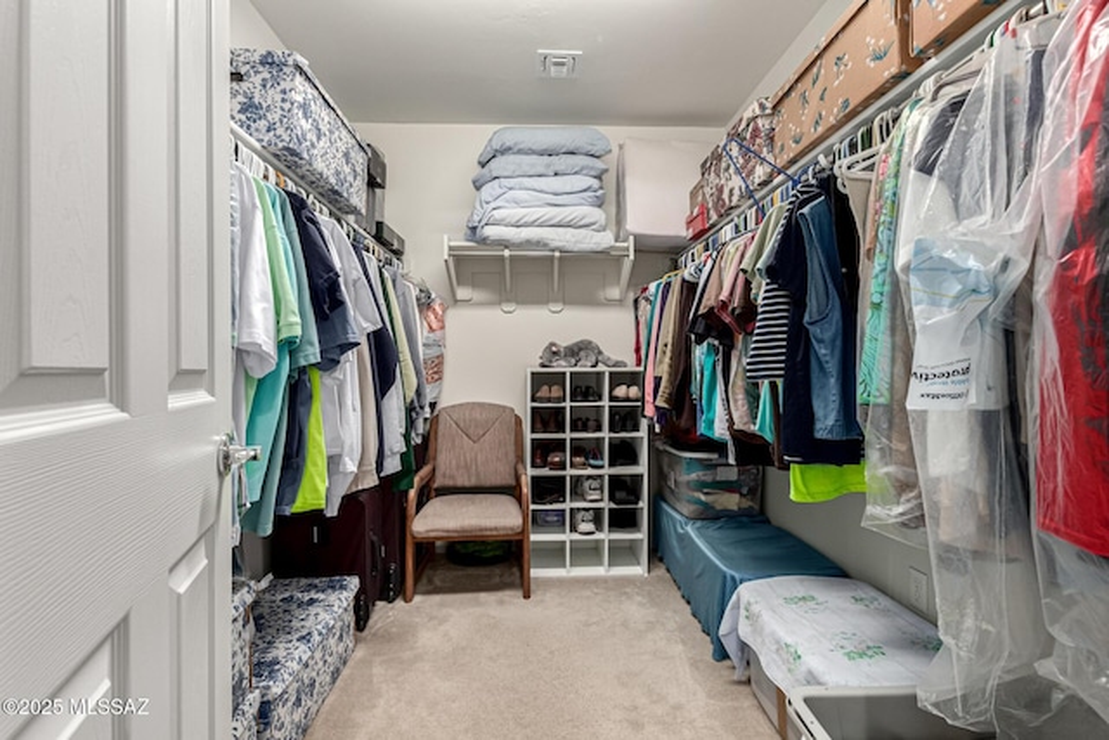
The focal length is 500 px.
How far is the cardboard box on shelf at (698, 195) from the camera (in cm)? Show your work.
Endpoints: (702, 179), (690, 212)
Physical size ≈ 18.4 cm
Size in pixels = √((702 − 690)² + (212 − 179)²) = 35 px
Distance = focal length × physical size / size in pixels = 500 × 18.4 / 35 = 262.9 cm
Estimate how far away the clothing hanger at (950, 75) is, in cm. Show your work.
Endpoints: (919, 96), (986, 56)
Physical size ≈ 13.9 cm
Size in pixels = √((986 − 919)² + (96 − 56)²) = 78 px
Distance = focal length × physical size / size in pixels = 500 × 13.9 / 78 = 89.1 cm
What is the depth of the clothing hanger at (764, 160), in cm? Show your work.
Endpoints: (727, 137), (791, 181)
Physical size ≈ 28.7 cm
Size in pixels = √((791 − 727)² + (181 − 137)²) = 78 px
Distance = focal length × physical size / size in pixels = 500 × 28.7 / 78 = 184.0 cm
